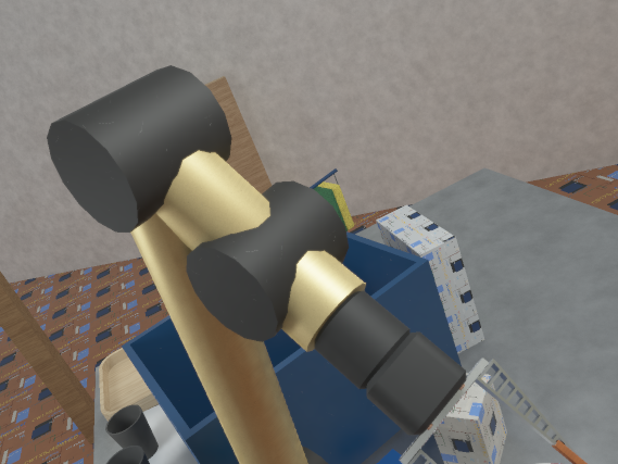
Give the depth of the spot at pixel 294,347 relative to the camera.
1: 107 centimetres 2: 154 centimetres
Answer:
1
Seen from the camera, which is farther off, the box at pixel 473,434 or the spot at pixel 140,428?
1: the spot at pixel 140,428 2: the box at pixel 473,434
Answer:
1
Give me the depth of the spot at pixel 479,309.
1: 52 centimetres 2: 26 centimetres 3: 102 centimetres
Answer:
3
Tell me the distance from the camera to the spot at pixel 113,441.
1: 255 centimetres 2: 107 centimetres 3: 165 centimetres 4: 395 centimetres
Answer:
2
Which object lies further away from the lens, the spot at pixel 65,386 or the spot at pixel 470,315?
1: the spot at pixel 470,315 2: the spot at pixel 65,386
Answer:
2
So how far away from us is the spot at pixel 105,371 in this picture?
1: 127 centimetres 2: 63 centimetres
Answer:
1
